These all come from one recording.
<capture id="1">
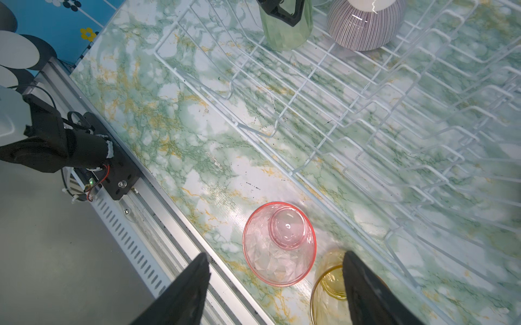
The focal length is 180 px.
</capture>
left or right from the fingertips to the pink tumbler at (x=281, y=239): Right
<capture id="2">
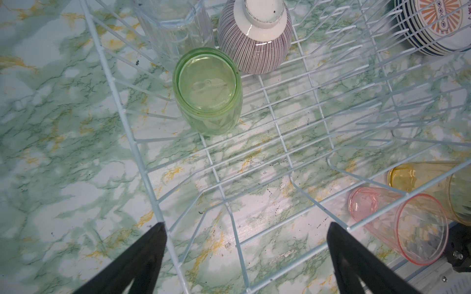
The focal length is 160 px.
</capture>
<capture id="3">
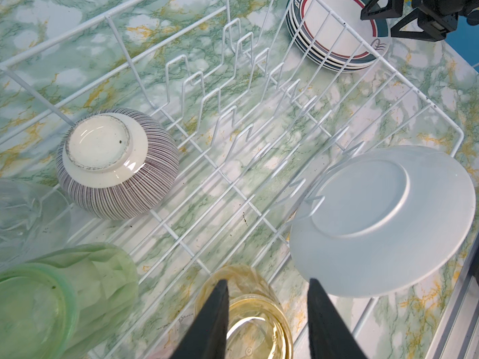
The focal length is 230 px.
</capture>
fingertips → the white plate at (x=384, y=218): 13.0cm
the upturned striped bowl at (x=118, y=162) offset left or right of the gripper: Left: 12.8cm
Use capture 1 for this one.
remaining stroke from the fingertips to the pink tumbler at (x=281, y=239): 14.1cm
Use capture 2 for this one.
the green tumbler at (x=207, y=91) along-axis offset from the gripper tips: 9.0cm
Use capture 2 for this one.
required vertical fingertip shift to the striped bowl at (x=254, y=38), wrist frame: Up: 9.7cm
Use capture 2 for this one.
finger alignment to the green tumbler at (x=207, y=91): Left: 3.3cm and up: 5.5cm
